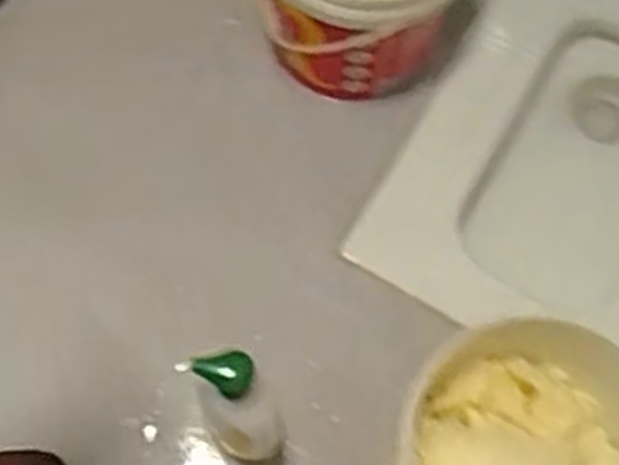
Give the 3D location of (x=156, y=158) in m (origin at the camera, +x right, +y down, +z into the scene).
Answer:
(-0.204, -0.099, 1.369)

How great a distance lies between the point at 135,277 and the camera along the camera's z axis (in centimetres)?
127.0

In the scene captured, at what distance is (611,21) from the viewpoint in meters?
1.44

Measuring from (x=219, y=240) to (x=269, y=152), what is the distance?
145 millimetres

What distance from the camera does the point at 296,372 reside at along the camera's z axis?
1.24 m

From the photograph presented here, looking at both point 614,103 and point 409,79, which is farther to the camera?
point 614,103

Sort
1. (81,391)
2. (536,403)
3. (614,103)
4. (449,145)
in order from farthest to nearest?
1. (614,103)
2. (449,145)
3. (81,391)
4. (536,403)

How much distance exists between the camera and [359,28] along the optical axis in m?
1.18

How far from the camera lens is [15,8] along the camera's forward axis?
4.730 ft

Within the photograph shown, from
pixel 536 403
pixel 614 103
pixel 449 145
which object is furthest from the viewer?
pixel 614 103

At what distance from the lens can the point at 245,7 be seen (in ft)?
4.70

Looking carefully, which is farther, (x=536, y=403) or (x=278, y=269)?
(x=278, y=269)

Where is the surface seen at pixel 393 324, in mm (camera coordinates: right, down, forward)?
(101, 111, 1266)

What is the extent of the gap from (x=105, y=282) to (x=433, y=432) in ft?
1.50

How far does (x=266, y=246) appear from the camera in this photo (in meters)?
1.29

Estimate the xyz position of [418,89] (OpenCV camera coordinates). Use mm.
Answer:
(145, -191, 1370)

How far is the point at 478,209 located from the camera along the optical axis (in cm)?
133.1

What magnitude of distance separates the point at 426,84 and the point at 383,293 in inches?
11.67

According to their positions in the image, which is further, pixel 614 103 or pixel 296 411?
pixel 614 103

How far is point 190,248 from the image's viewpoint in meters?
1.29

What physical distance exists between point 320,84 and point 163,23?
0.27 meters

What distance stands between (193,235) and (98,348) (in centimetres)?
19.1

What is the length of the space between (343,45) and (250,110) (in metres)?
0.22
